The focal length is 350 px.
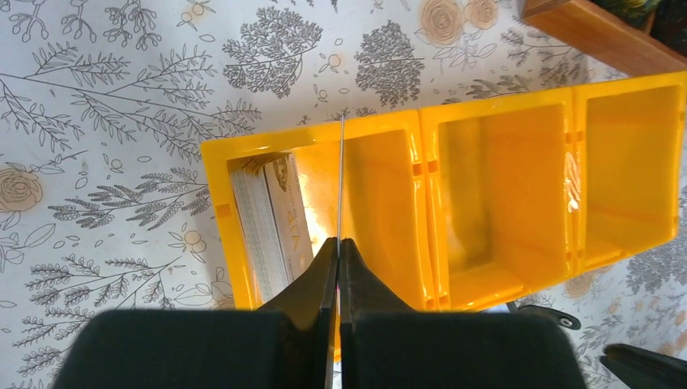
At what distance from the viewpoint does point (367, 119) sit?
0.629 ft

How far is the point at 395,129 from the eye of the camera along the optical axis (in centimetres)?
19.9

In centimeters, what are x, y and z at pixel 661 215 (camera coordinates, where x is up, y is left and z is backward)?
(-1.6, -27.5, -30.0)

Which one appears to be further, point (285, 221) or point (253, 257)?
point (285, 221)

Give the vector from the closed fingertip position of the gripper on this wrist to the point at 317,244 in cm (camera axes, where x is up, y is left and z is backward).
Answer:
(-1.8, 1.9, -12.7)

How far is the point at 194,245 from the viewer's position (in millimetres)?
248

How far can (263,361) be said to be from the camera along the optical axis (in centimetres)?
3.1

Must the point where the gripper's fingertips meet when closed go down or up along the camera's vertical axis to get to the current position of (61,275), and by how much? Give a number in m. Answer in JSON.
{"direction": "down", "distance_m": 0.031}

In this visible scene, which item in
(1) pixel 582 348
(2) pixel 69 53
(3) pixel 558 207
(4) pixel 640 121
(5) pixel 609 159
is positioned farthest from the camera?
(1) pixel 582 348

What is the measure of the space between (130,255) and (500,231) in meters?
0.301

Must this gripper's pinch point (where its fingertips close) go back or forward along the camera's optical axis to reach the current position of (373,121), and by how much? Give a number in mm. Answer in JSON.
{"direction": "forward", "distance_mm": 43}

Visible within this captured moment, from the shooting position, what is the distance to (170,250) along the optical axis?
9.57 inches

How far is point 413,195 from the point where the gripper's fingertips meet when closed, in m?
0.077

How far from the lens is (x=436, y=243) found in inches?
8.59

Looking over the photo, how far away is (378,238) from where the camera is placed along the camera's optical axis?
264 mm

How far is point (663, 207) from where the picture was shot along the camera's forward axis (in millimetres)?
297

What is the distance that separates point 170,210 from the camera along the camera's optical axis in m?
0.239

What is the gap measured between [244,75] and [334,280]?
0.629 ft

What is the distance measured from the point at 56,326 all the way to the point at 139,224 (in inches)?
3.35

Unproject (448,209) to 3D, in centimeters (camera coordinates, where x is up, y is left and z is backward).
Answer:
(-1.0, -9.2, -31.0)

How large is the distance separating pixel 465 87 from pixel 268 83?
0.546 ft

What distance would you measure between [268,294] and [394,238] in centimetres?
9.0

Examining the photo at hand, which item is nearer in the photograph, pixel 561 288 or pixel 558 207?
pixel 558 207

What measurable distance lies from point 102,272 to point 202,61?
15.7 cm

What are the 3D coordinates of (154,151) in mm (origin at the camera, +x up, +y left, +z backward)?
(31, 127, -230)

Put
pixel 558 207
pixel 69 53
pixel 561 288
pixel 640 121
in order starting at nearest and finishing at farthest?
pixel 69 53 < pixel 558 207 < pixel 640 121 < pixel 561 288

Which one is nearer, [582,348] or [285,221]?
[285,221]
